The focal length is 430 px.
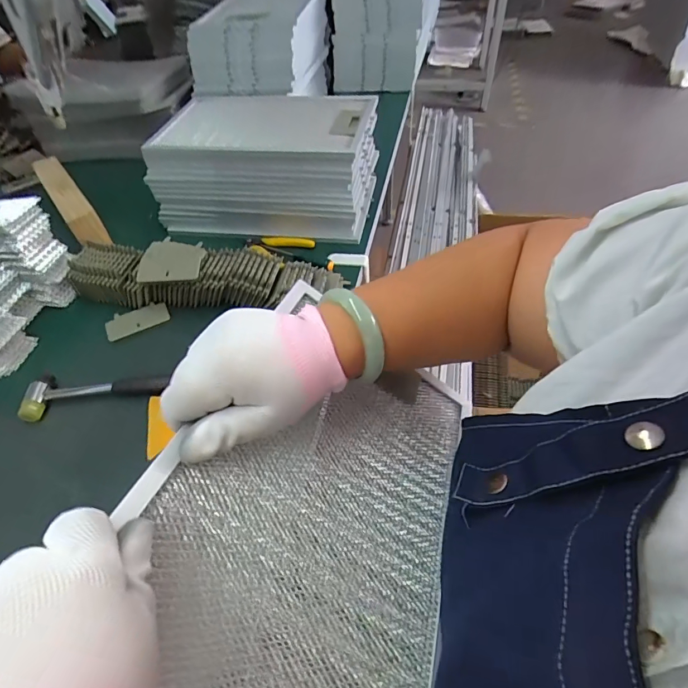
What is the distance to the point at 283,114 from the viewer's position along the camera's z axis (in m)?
0.78

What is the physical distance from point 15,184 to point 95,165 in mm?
182

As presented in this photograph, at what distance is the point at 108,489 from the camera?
0.42 meters

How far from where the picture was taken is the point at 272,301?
1.867 feet

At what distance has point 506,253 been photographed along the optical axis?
33.3 centimetres

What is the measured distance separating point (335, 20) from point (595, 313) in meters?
0.96

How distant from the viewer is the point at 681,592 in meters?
0.15

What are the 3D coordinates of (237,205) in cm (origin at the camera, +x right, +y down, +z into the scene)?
(-17.0, -21.9, 69.3)

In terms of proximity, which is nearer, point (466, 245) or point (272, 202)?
point (466, 245)

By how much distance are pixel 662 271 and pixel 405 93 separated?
1077 mm

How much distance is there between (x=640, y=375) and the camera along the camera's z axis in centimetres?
21.2

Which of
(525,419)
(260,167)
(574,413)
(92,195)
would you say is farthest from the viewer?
(92,195)

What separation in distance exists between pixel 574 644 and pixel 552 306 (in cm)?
18.5

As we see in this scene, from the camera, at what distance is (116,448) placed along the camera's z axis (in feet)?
1.48

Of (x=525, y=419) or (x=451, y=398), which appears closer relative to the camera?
(x=525, y=419)

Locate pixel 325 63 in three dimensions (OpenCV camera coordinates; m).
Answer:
(-0.044, -0.626, 0.996)

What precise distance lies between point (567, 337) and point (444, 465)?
14.7 centimetres

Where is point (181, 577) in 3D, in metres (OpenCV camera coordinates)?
(-0.093, 0.133, 0.234)

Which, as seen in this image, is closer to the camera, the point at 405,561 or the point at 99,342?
the point at 405,561

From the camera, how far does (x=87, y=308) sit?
619mm

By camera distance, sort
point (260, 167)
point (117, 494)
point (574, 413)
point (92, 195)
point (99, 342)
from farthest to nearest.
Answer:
point (92, 195), point (260, 167), point (99, 342), point (117, 494), point (574, 413)

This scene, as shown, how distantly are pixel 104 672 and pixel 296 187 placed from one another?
24.42 inches

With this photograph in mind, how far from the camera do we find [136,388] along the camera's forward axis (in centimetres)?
51.2
